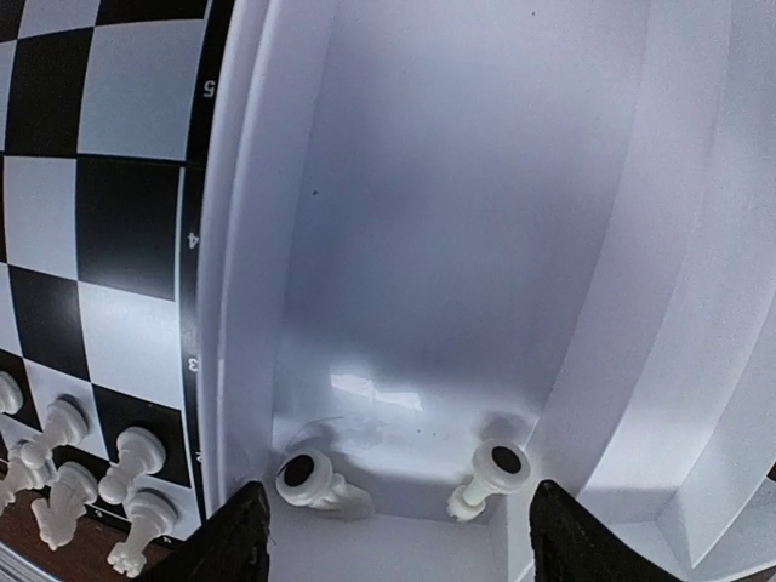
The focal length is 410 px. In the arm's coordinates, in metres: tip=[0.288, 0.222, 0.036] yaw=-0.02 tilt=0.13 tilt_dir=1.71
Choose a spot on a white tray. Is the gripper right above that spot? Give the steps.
White tray: pixel (461, 218)
Spot straight below the gripper: (401, 453)
Offset right in the image ≈ 0.015 m
Offset up in the image ≈ 0.067 m
Image right, in the arm's axes = (cos(yaw), sin(yaw)) = (cos(-0.02), sin(-0.02)) = (1.000, -0.020)
Image up, in the arm's axes = (-sin(yaw), cos(yaw)) = (0.020, 1.000)
Move = offset right × image right + offset up × image up = 0.015 × (1.000, -0.020) + 0.067 × (0.020, 1.000) = (0.016, 0.067) m
Goal = tip + move = (0.288, 0.222) + (0.016, 0.067) = (0.304, 0.289) m
Length of the move = √(0.016² + 0.067²) = 0.069 m
Lined up (within 0.02 m)? 0.069 ≥ 0.02, so no
